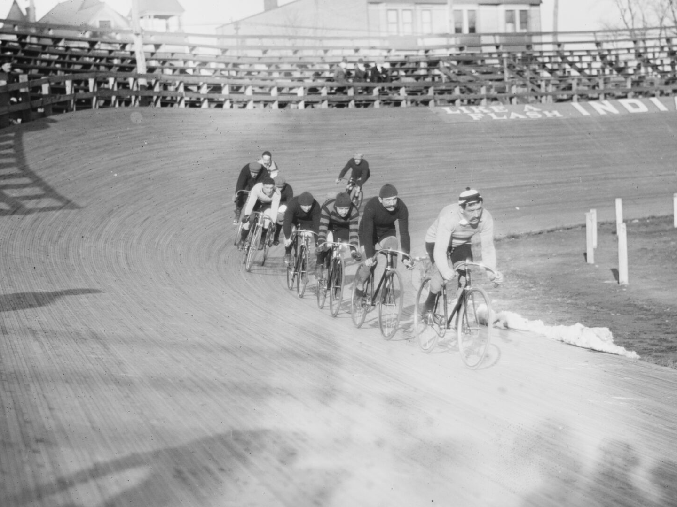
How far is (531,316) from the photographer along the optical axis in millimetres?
12899

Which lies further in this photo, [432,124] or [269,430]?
[432,124]

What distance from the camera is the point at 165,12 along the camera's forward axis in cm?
5843

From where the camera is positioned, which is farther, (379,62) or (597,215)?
(379,62)

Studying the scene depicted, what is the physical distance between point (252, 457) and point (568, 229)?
55.5ft

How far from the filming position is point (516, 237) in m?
20.1

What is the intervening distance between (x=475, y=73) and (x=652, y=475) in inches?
1350

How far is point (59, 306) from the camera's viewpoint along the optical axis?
1009 cm

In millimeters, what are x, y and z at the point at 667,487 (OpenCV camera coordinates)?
(2003, 1427, 5400)

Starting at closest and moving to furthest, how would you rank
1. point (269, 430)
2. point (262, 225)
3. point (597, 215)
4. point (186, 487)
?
1. point (186, 487)
2. point (269, 430)
3. point (262, 225)
4. point (597, 215)

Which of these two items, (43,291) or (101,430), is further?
(43,291)

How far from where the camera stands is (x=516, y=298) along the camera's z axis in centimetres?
1432

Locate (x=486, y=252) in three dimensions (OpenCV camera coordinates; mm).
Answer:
(1367, -11, 8125)

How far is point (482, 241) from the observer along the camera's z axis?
837 cm

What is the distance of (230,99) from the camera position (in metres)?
31.8

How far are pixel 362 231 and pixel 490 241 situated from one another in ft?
6.57

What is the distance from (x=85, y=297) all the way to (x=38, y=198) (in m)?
7.20

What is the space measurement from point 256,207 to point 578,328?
6.51 m

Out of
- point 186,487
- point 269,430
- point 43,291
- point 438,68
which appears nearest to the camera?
point 186,487

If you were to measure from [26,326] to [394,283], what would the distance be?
12.8ft

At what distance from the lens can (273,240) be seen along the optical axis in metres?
14.5

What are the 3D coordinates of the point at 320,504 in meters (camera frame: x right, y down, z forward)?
(-0.10, 1.38, 4.80)

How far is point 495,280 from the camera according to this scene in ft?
25.7
